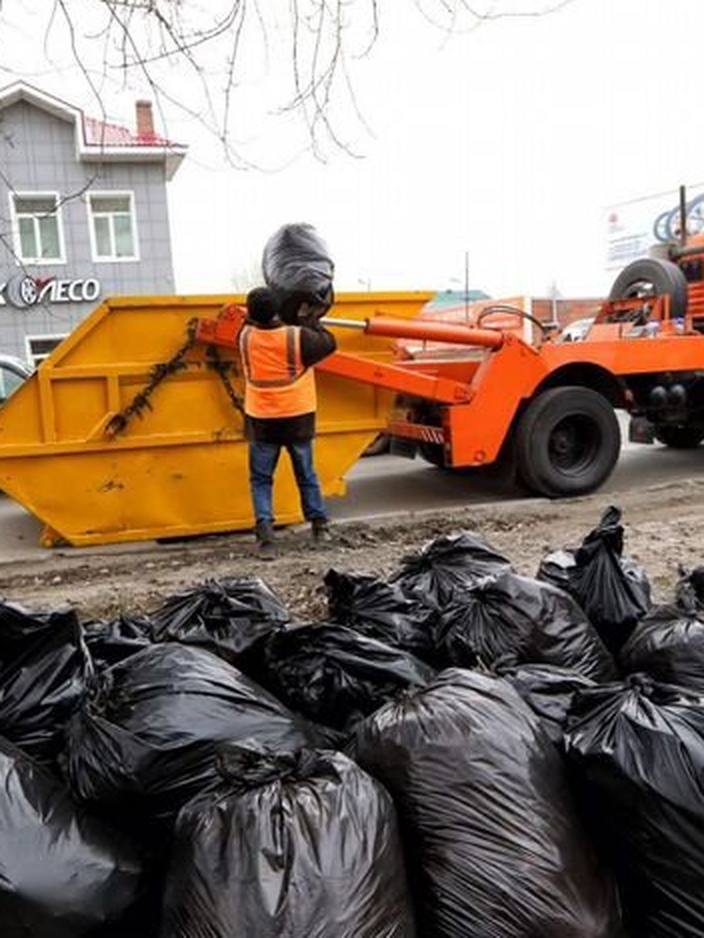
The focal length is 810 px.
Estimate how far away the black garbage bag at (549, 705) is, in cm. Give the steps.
Edges: (498, 665), (571, 711)
True size ≈ 19.2 cm
Size in pixels = √((571 − 498)² + (711 − 665)²) = 86 px
Depth = focal length × true size ÷ size in pixels = 810 × 19.2 ÷ 86 = 180.8 cm
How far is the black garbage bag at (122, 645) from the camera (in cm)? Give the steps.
Edges: (87, 647), (151, 627)
True size ≈ 17.2 cm
Size in pixels = √((151 − 87)² + (647 − 627)²) = 67 px
Depth = focal length × true size ÷ size in pixels = 810 × 17.2 ÷ 67 = 207.9 cm
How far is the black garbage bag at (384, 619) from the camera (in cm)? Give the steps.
Edges: (323, 586), (430, 630)
True size ≈ 34.6 cm
Size in pixels = √((430 − 323)² + (630 − 586)²) = 116 px
Depth = focal length × true size ÷ size in pixels = 810 × 34.6 ÷ 116 = 241.6 cm
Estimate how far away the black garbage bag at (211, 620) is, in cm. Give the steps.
Edges: (150, 620), (289, 620)
True size ≈ 39.0 cm
Size in pixels = 289 − 150 = 139 px
Depth = focal length × true size ÷ size in pixels = 810 × 39.0 ÷ 139 = 227.3 cm
